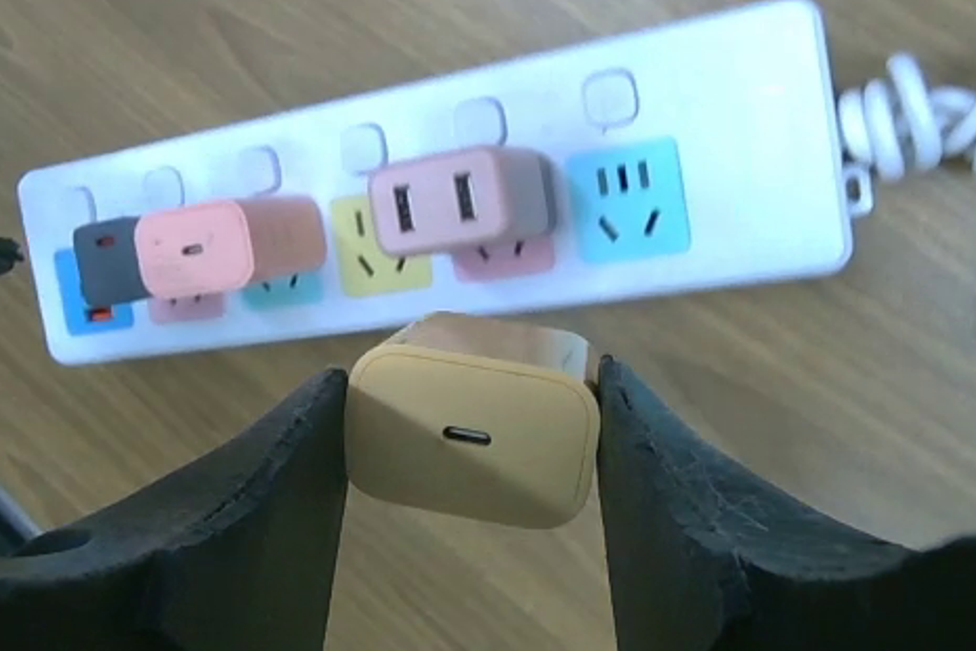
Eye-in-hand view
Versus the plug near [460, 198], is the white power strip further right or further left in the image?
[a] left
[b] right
b
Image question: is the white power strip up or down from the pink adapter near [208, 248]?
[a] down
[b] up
b
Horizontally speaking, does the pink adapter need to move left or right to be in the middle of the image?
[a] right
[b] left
a
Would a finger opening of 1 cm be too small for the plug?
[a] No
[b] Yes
b
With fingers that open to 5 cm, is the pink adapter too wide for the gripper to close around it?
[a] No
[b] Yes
a
